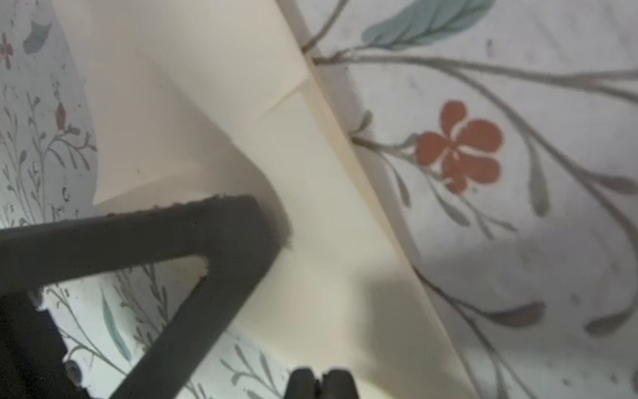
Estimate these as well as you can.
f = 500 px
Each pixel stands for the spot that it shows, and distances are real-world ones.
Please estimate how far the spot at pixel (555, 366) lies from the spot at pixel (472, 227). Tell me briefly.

My estimate is 0.024 m.

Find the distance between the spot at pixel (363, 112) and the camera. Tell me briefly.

The depth is 0.097 m.

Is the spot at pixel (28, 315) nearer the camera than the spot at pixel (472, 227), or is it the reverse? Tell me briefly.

Going with the spot at pixel (472, 227).

